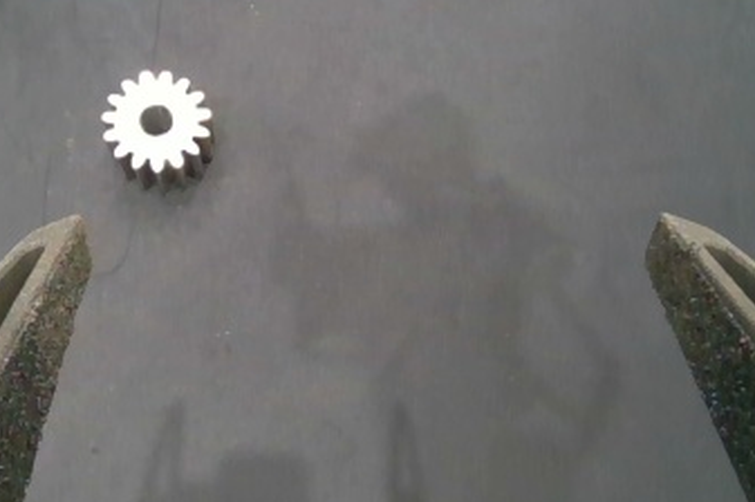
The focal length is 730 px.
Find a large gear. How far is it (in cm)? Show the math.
Position in the image: (160, 122)
Edges: (157, 75), (157, 182)
Span in the image = 182 - 75 = 107 px
Real span ~ 5.3 cm
Depth = focal length * real span / span in the image = 730 * 5.3 / 107 = 36.2 cm
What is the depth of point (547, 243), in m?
0.368
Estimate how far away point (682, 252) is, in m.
0.115
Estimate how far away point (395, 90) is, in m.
0.382
